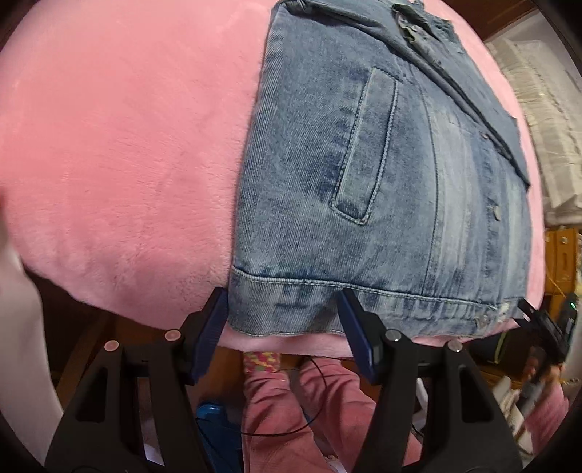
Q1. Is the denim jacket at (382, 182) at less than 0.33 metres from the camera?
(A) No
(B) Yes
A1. B

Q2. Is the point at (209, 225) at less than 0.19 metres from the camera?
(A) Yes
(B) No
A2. A

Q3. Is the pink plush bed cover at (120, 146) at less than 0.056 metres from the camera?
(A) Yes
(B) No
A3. B

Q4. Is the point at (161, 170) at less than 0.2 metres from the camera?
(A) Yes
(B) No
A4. A

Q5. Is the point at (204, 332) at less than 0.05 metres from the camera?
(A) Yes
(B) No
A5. B

